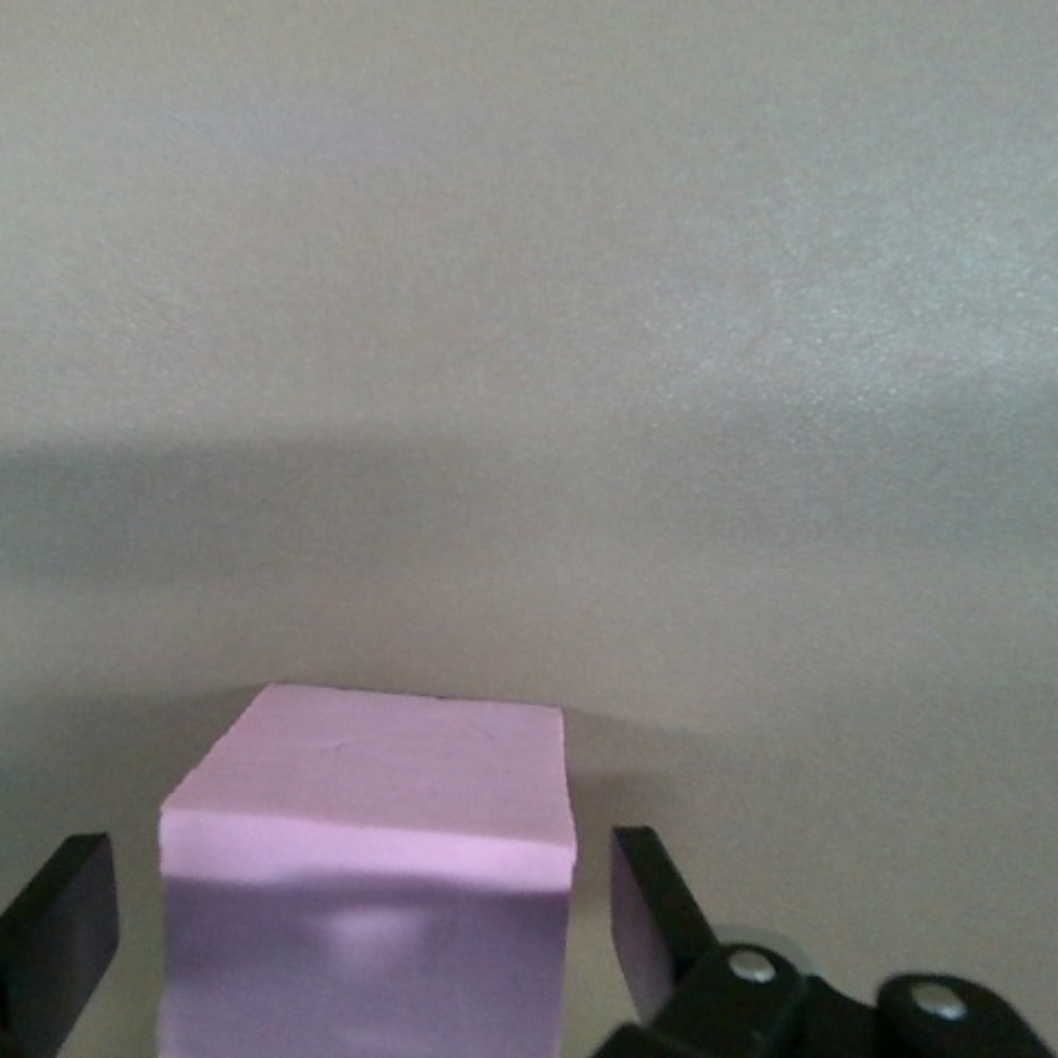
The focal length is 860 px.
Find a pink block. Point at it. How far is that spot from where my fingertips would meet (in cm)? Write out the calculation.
Where the fingertips would meet: pixel (366, 843), depth ≈ 16.4 cm
Pink block: pixel (369, 847), depth ≈ 12.4 cm
Forward = object depth - fingertip depth = 12.4 - 16.4 = -4.0 cm
Right of the fingertips ≈ 0.3 cm
Down from the fingertips ≈ -1.4 cm
Distance = √(forward² + right² + down²) = √((-4.0)² + 0.3² + (-1.4)²) = 4.2 cm
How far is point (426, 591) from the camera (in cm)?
17.7
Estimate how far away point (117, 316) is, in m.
0.175
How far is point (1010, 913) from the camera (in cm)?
17.5
